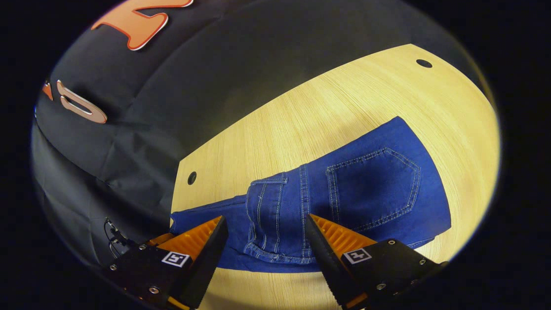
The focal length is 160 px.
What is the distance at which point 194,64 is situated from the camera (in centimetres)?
27.0

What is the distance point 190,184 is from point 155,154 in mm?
220

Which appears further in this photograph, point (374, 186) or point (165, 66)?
point (165, 66)

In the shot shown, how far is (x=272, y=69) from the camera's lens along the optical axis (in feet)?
1.15

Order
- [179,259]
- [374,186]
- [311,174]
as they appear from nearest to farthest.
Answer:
[179,259] → [374,186] → [311,174]

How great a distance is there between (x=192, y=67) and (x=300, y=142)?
317mm

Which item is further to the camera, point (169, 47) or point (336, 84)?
point (336, 84)

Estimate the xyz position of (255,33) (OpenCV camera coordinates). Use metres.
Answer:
(-0.033, -0.292, 0.238)

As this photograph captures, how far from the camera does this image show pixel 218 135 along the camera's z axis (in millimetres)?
522

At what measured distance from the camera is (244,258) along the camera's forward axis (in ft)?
0.75

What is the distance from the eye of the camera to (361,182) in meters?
0.17

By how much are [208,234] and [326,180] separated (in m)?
0.16

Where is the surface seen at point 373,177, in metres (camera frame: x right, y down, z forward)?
(0.120, 0.032, 0.165)

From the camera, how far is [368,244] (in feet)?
0.26

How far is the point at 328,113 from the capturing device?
324 millimetres

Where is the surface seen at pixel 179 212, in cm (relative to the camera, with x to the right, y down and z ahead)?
(-29.5, 20.9, 40.2)

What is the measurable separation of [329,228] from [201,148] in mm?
544

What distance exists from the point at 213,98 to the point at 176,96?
0.11m

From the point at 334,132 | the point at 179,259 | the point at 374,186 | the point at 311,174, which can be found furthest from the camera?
the point at 334,132

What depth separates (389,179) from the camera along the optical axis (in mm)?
151

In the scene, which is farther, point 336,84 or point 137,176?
point 137,176

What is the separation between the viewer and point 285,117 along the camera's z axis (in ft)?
1.29

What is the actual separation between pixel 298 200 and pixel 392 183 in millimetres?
123
